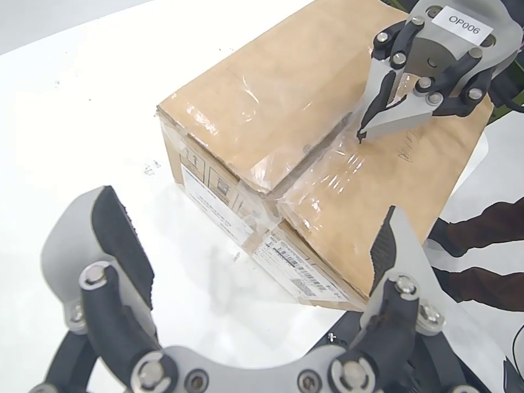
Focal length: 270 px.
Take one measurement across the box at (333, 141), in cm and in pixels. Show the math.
Physical size ≈ 23.9 cm
Edges: (241, 49), (426, 234)
Size in the image = sqrt((426 - 241)^2 + (234 - 49)^2) = 262 px
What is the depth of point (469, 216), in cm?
121.8
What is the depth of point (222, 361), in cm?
30.5
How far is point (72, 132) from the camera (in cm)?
36.3
